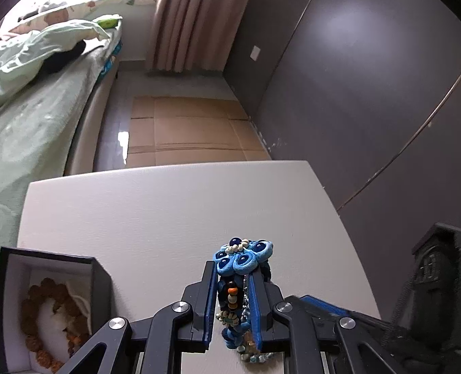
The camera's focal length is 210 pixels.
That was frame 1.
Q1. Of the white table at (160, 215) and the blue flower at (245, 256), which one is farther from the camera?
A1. The white table.

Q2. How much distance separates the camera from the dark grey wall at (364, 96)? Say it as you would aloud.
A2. Five hundred twenty-six millimetres.

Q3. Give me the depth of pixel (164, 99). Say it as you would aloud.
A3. One thousand one hundred twenty-nine millimetres.

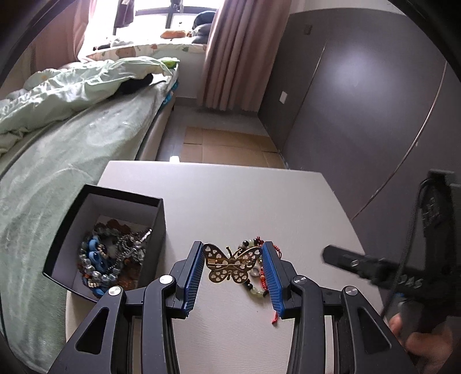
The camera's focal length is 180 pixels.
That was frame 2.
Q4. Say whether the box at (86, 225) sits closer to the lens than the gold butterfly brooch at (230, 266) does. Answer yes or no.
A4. No.

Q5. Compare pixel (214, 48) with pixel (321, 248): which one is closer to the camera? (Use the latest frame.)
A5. Pixel (321, 248).

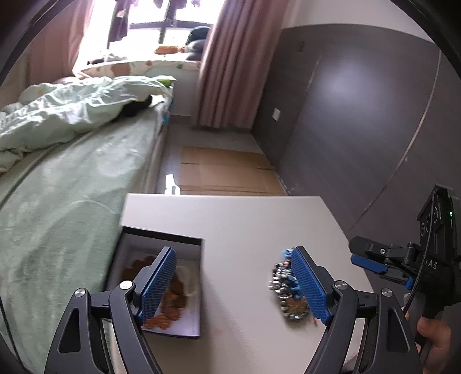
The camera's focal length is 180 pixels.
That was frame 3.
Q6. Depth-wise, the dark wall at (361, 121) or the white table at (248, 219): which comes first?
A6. The white table.

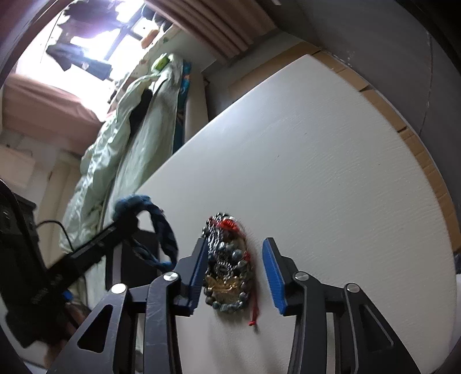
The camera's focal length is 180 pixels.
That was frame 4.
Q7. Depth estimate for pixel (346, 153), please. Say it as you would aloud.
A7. One hundred twelve millimetres.

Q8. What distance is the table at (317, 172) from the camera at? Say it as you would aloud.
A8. One hundred twenty-six millimetres.

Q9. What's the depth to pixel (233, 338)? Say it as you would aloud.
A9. One hundred twenty-five millimetres.

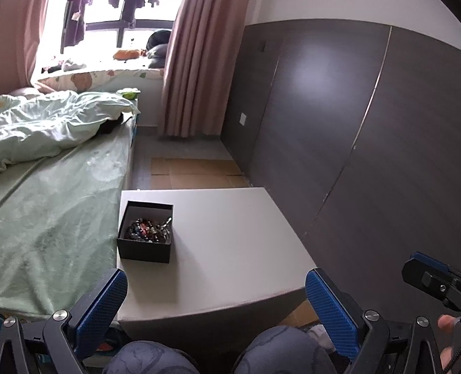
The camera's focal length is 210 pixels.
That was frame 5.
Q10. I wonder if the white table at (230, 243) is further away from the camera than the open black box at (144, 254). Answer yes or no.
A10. Yes.

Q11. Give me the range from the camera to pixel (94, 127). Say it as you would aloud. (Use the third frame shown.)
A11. Four hundred forty-two millimetres.

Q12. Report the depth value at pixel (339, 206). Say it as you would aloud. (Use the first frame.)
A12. Six hundred sixty millimetres.

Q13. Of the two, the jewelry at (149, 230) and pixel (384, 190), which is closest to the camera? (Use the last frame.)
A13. The jewelry at (149, 230).

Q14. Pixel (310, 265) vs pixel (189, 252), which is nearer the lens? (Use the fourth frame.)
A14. Pixel (310, 265).

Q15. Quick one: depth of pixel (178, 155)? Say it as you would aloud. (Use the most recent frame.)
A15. One thousand six hundred sixty-two millimetres.

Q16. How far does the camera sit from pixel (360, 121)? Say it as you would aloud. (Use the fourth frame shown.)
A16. One hundred seven millimetres.

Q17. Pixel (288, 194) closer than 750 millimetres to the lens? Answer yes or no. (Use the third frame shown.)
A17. No.

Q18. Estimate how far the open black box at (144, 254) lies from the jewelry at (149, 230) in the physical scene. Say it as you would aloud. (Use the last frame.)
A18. Fifty-two millimetres.

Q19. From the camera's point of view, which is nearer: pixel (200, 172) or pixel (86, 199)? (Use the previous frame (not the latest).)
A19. Pixel (200, 172).

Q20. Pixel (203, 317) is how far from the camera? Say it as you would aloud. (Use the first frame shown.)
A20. Sixty-seven millimetres.

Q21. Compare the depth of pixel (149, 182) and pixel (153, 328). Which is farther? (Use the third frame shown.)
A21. Pixel (149, 182).

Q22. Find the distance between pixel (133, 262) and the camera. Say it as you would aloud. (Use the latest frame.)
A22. Three hundred sixty-one millimetres.

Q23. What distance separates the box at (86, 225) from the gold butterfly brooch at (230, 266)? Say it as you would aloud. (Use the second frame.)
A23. One hundred seventy-six millimetres.

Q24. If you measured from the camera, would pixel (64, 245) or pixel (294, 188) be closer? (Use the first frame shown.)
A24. Pixel (64, 245).

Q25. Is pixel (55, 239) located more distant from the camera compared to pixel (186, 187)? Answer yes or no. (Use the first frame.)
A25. No.

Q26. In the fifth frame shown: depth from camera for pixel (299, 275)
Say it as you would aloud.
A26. Four hundred twenty-three millimetres.

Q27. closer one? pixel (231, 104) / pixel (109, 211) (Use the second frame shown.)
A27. Pixel (109, 211).

